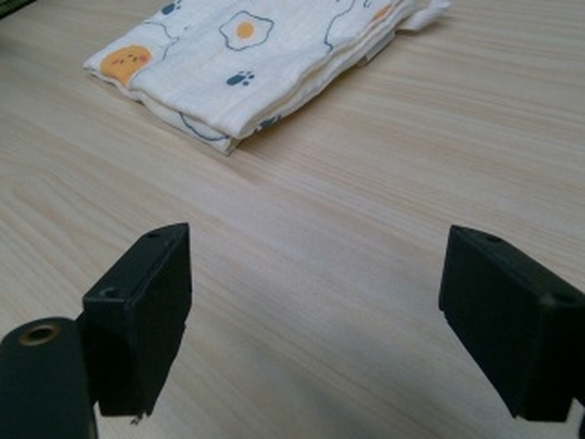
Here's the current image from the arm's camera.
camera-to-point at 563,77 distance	18.6 centimeters
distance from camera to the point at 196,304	14.3 centimeters
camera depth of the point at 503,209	14.9 centimeters
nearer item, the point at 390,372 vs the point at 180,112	the point at 390,372
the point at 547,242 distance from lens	13.9 centimeters
